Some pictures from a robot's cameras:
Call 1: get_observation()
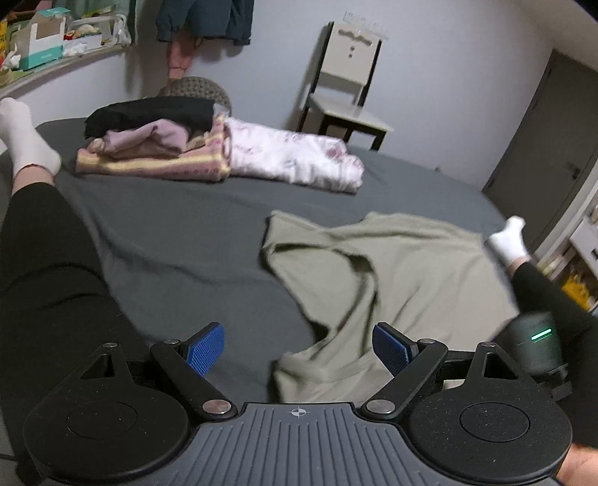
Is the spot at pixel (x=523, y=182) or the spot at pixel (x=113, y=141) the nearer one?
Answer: The spot at pixel (x=113, y=141)
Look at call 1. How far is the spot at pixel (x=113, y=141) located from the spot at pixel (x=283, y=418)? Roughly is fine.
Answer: 44 cm
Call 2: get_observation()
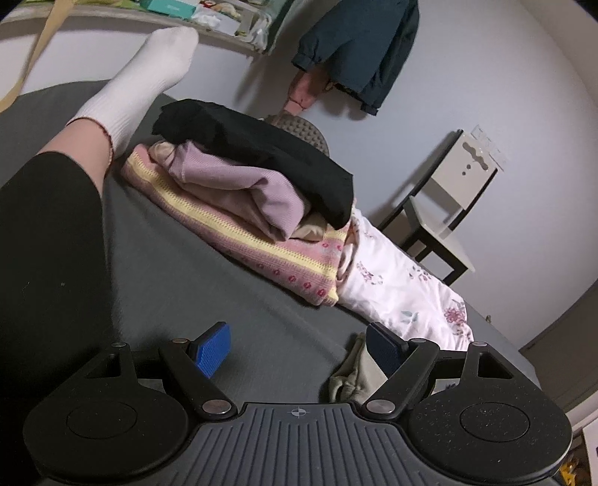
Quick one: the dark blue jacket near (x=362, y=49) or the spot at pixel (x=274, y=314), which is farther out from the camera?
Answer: The dark blue jacket near (x=362, y=49)
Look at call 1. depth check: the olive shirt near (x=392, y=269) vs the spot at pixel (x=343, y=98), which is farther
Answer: The spot at pixel (x=343, y=98)
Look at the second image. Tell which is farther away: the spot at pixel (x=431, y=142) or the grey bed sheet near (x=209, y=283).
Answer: The spot at pixel (x=431, y=142)
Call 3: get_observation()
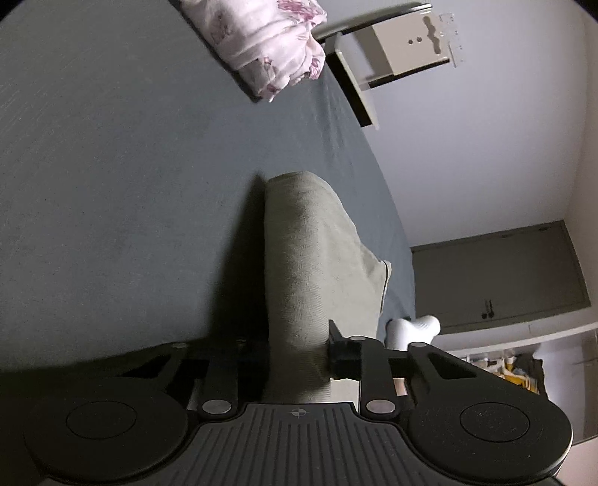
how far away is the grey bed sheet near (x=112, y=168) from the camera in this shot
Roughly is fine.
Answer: 8 cm
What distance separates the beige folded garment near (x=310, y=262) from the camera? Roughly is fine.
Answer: 13 cm
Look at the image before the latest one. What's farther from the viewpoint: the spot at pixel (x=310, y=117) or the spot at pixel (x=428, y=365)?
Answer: The spot at pixel (x=310, y=117)
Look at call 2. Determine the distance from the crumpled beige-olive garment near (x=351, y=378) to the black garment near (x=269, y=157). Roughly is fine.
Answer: 21 cm
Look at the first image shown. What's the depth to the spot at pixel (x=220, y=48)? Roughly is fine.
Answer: 124 cm
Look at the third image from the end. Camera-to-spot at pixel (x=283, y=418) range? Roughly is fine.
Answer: 6 cm
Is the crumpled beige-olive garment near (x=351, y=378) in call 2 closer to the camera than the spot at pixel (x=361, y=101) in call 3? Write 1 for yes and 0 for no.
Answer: 1
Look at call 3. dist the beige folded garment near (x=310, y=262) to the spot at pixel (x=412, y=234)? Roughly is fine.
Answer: 257 cm
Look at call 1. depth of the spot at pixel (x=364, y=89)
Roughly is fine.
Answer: 152 cm
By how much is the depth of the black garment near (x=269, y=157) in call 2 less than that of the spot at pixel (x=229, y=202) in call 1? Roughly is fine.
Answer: 15 cm
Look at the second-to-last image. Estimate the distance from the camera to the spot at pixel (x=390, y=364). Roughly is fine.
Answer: 11 cm
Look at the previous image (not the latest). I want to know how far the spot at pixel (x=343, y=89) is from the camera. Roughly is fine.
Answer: 119 cm
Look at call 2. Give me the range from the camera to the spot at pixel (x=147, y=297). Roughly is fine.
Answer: 19 cm
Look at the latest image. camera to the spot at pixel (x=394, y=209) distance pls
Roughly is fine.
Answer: 59 cm
